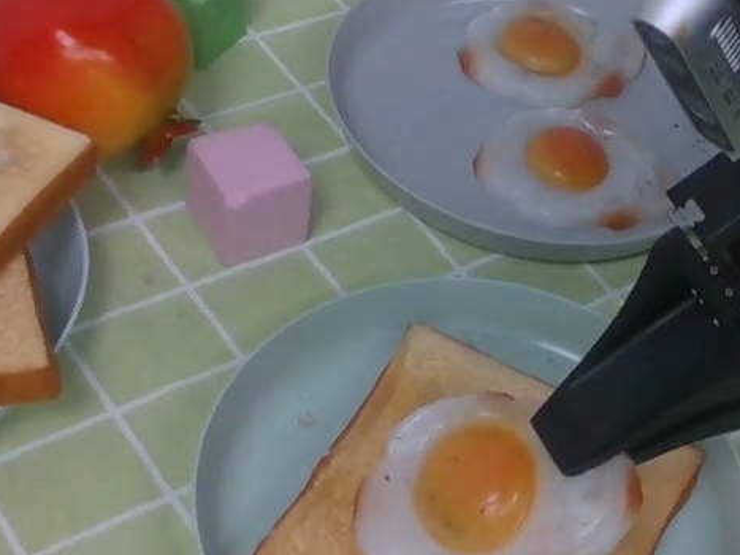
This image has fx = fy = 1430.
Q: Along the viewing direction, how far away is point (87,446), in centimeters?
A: I'd say 50.7 centimeters.
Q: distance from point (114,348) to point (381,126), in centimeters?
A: Roughly 17.2 centimeters in a straight line.
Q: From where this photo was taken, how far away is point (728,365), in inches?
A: Approximately 15.3 inches.
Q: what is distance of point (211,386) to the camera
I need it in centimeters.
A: Point (211,386) sits about 53.2 centimeters away.
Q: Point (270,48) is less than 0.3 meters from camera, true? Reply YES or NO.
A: NO
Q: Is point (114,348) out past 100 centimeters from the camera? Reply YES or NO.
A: NO
